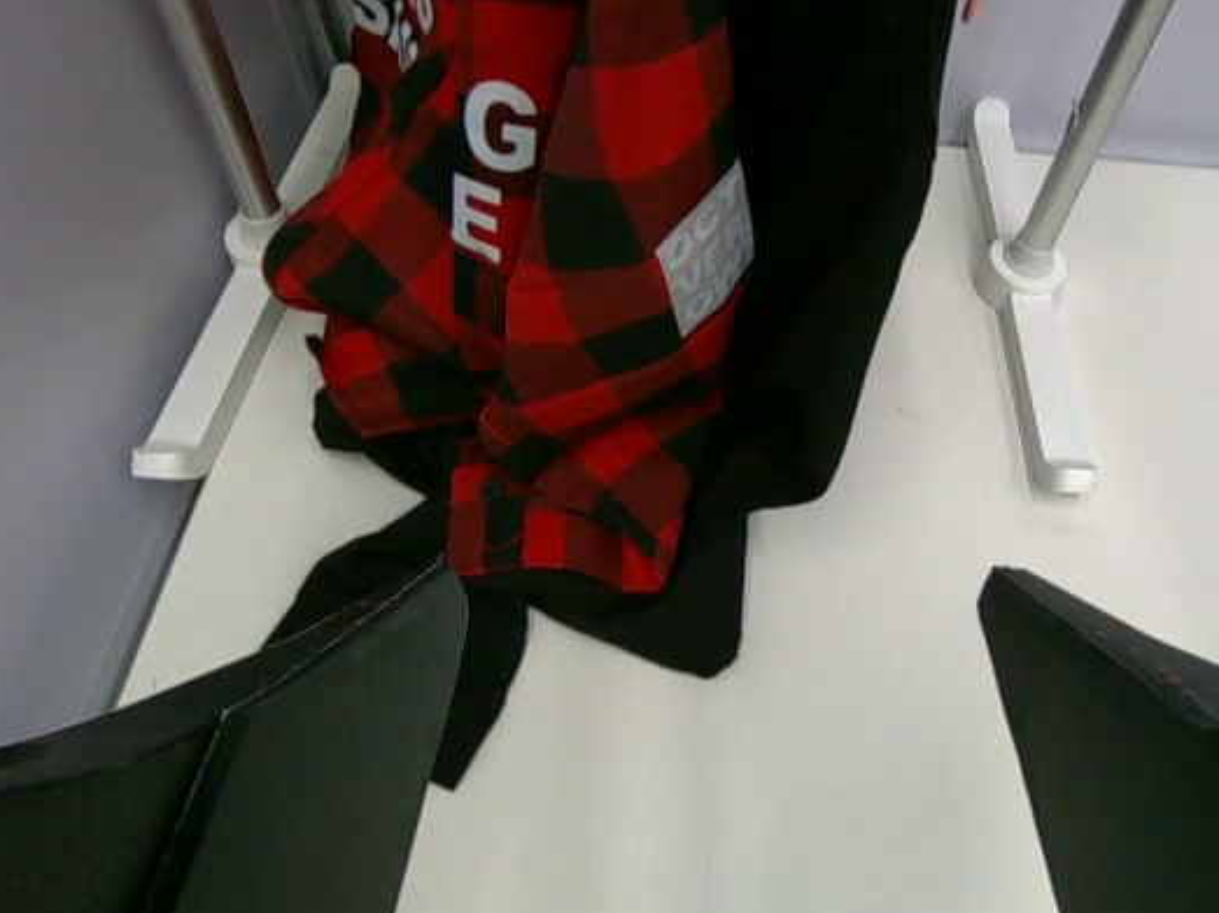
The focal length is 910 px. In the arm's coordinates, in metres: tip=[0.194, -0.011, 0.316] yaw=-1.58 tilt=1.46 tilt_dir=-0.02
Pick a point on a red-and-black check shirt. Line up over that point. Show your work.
Red-and-black check shirt: at (492, 255)
Going straight down, the gripper lands at: (674, 901)
Error right in the picture ≈ -0.093 m
Error up in the picture ≈ 0.226 m
Picture right, in the arm's axes = (cos(yaw), sin(yaw)) = (cos(-1.58), sin(-1.58)) = (-0.009, -1.000)
Picture up, in the arm's axes = (-sin(yaw), cos(yaw)) = (1.000, -0.009)
Move = error right · picture right + error up · picture up = -0.093 · (-0.009, -1.000) + 0.226 · (1.000, -0.009) = (0.227, 0.091) m
New position = tip + move = (0.194, -0.011) + (0.227, 0.091) = (0.421, 0.080) m
Distance to move = √(0.227² + 0.091²) = 0.245 m
Lined up already (within 0.02 m)? 0.245 ≥ 0.02, so no
